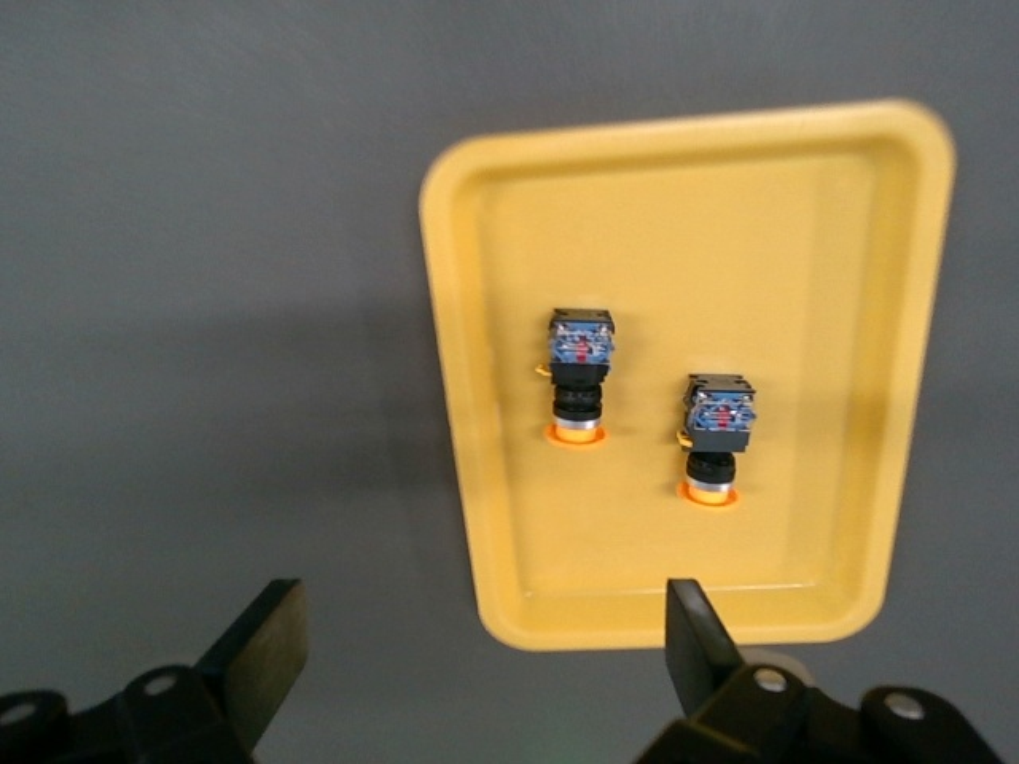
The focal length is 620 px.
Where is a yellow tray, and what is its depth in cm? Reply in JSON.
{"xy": [828, 239], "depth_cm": 33.9}
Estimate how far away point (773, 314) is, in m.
0.357
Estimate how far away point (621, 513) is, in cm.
41.4
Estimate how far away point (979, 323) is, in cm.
35.4
